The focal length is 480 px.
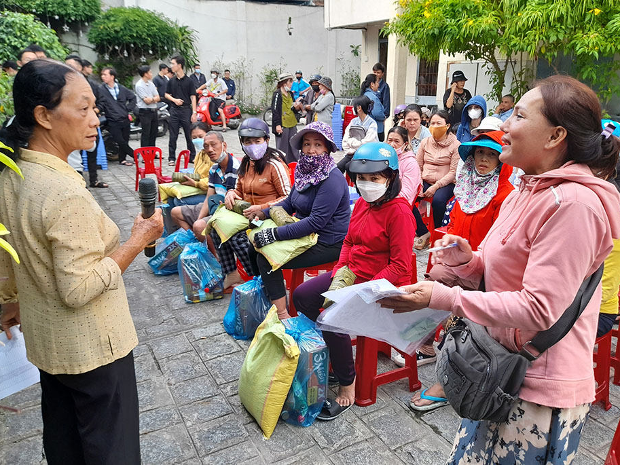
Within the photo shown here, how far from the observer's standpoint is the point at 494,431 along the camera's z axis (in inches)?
64.3

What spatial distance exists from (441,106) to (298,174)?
9593 mm

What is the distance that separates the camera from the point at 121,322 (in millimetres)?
1810

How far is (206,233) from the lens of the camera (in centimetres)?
428

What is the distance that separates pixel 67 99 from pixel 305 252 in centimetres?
224

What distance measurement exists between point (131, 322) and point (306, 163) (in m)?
2.06

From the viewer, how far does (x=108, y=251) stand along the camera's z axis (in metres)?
1.78

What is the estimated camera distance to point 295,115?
33.8 ft

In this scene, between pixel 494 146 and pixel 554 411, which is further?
pixel 494 146

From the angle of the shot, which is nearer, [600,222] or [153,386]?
[600,222]

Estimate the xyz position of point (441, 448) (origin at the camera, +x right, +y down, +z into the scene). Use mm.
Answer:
(715, 1172, 2619)

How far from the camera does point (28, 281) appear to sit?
170 centimetres

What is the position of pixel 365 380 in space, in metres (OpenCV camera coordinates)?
(0.34, 0.91, 2.97)

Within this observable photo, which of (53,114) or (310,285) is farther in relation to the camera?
(310,285)

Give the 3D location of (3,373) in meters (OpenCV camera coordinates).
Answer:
(-1.28, 0.59, 2.01)

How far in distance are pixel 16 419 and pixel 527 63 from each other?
33.7 feet

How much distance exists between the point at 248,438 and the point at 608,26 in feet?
22.5

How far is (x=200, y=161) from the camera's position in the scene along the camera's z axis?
5657 millimetres

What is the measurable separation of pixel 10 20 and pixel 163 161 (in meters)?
5.07

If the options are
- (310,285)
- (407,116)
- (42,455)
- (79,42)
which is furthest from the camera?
(79,42)

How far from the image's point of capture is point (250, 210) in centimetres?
413

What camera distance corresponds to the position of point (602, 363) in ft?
9.52

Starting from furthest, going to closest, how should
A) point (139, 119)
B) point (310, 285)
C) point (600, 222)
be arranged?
1. point (139, 119)
2. point (310, 285)
3. point (600, 222)
